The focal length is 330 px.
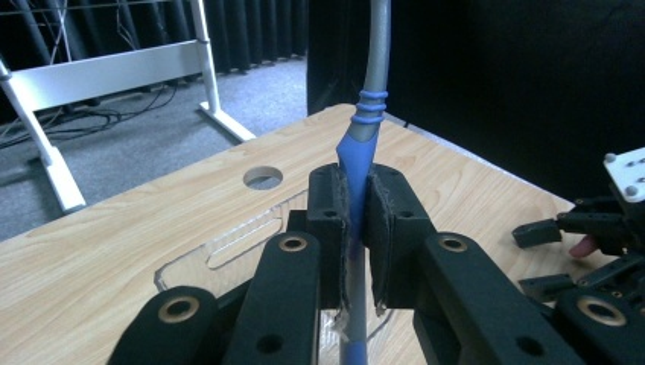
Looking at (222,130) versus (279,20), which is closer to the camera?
(222,130)

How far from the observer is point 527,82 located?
3.432ft

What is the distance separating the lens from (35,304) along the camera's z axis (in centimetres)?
27.3

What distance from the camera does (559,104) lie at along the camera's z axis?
101.4 cm

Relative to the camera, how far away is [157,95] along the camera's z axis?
1.910 m

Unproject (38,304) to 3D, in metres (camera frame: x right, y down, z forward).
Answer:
(-0.236, 0.102, 0.273)

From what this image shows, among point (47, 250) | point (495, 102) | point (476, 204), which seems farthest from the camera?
point (495, 102)

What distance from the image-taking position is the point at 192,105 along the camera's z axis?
182.2 centimetres

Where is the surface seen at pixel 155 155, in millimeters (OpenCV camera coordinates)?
(-728, -118, 1437)

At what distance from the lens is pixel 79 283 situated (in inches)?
11.43

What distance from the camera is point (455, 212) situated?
38.7 cm

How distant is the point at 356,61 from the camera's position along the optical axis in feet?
4.554

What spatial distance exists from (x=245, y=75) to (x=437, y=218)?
82.30 inches

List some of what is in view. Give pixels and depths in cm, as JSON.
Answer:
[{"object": "toothbrush", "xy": [355, 163], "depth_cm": 10.0}]

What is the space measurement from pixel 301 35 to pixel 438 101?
160.4cm

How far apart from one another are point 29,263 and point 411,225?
0.375 metres

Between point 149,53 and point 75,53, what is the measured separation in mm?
448
